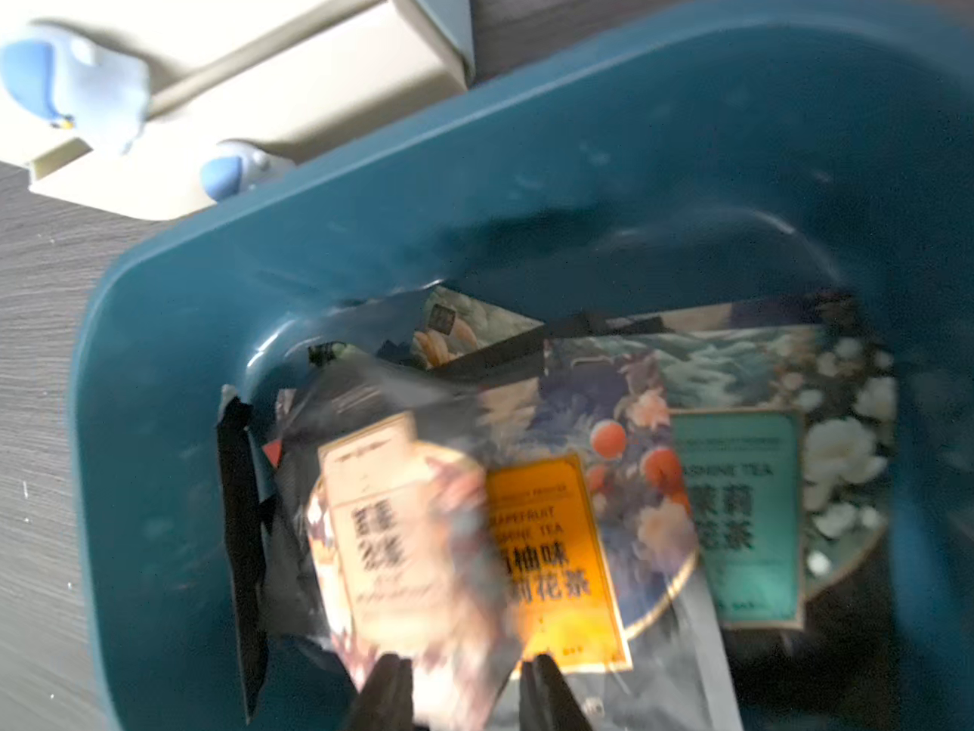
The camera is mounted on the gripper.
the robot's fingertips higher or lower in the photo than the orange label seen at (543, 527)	lower
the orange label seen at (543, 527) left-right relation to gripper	right
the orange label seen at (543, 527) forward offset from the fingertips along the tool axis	1.2 inches
